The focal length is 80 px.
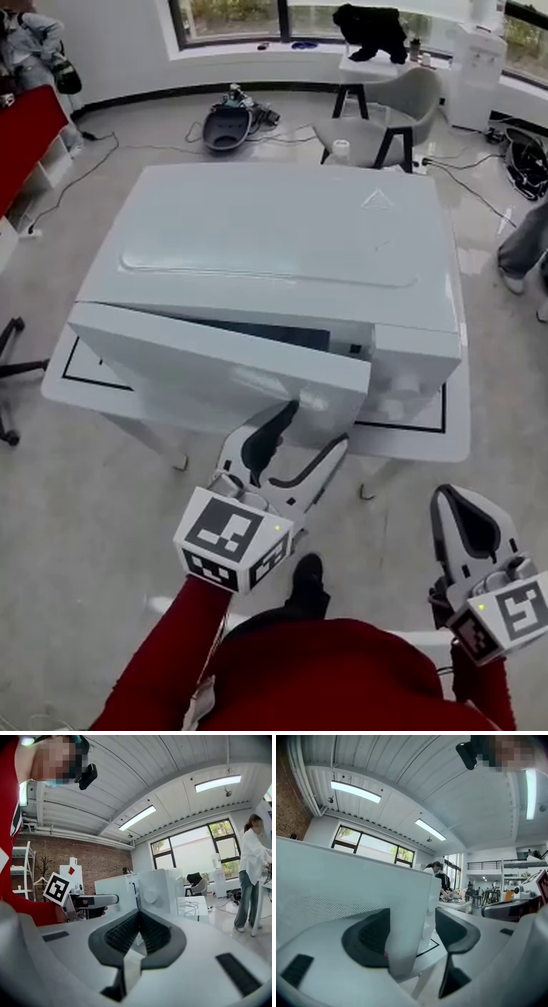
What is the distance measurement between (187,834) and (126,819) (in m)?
2.376

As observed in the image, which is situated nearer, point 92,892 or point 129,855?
point 92,892

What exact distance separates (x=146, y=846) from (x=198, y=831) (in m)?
2.316

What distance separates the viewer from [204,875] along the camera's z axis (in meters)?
2.400

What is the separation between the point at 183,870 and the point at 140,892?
10.465 feet

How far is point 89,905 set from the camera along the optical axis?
17.3cm

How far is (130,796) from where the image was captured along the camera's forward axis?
4.886 ft

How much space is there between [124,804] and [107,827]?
0.883 metres

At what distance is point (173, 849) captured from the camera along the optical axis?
307.0cm

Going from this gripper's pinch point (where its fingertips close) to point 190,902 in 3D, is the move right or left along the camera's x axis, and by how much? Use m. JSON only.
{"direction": "right", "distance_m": 0.393}

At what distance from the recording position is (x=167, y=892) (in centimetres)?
20.1

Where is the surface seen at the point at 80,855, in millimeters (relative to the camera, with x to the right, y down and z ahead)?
(-1835, -511, 2360)

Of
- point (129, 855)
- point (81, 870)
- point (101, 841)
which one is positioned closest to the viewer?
point (81, 870)

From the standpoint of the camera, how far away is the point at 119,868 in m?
3.508

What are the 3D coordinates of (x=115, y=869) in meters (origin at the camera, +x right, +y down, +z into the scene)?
(-0.861, -0.078, 3.344)

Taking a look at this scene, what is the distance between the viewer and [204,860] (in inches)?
93.02

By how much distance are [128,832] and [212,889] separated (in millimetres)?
3629

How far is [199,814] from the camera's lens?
2028 mm

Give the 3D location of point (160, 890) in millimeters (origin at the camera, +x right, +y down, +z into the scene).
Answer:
(66, 53, 211)

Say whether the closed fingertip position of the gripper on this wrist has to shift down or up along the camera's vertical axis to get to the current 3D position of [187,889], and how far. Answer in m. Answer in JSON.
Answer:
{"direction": "down", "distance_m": 0.359}

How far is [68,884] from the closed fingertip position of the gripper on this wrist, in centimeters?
16.9

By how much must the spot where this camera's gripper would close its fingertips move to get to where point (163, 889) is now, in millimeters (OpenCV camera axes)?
(75, -2, 99)

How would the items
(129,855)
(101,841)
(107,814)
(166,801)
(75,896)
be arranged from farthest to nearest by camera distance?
(129,855) → (101,841) → (107,814) → (166,801) → (75,896)

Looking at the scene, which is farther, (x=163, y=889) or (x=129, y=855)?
(x=129, y=855)

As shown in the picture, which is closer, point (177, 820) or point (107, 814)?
point (107, 814)

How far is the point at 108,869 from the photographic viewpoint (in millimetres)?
3108

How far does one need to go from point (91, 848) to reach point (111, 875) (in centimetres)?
126.7
